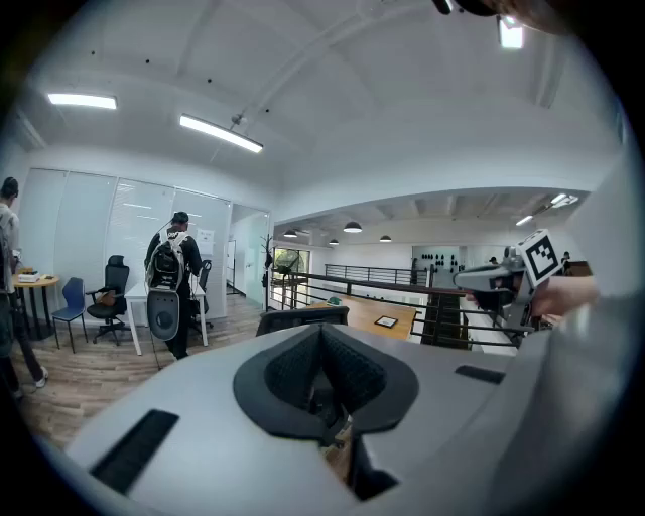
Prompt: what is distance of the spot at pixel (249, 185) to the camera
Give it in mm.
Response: approximately 2952 millimeters

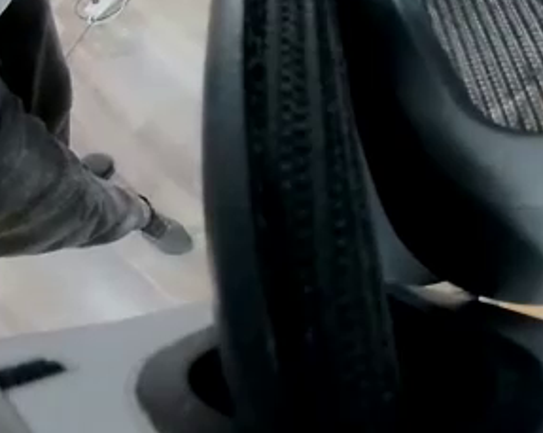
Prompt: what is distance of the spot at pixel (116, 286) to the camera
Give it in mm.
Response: approximately 972 millimeters

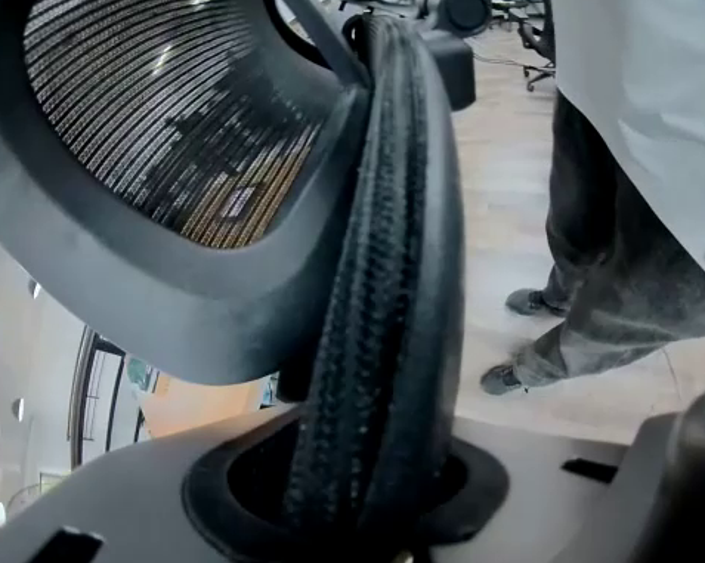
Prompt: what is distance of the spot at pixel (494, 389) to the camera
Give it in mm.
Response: approximately 729 millimeters

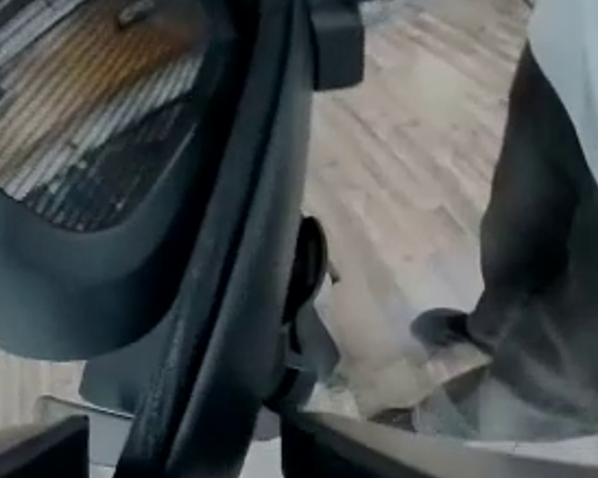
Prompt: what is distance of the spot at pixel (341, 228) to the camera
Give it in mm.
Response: approximately 1241 millimeters

